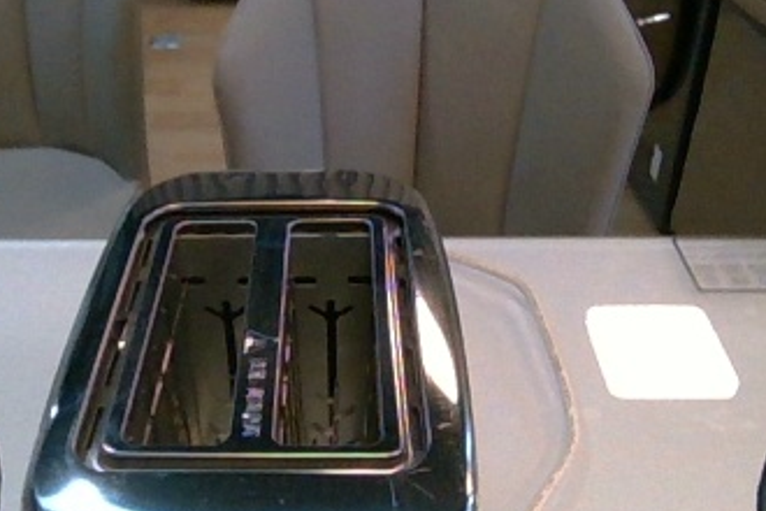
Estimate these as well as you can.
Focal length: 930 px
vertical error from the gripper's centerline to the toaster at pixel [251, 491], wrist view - 14.2 cm down
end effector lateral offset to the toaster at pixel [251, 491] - 2.4 cm to the left
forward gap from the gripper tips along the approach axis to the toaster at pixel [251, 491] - 14.1 cm
